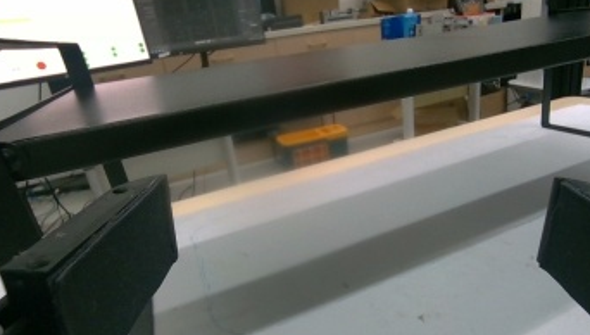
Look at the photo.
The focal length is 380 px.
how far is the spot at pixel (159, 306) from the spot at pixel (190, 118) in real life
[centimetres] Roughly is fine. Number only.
23

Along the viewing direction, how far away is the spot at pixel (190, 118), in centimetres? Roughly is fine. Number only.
22

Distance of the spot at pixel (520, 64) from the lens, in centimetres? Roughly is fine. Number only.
30

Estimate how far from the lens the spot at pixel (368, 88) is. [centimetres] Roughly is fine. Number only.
25

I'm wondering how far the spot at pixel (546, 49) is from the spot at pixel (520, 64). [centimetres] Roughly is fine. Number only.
3

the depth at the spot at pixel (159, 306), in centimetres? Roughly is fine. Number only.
37

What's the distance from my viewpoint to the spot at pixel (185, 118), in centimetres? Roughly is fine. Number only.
22

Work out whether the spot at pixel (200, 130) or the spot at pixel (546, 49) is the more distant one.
spot at pixel (546, 49)

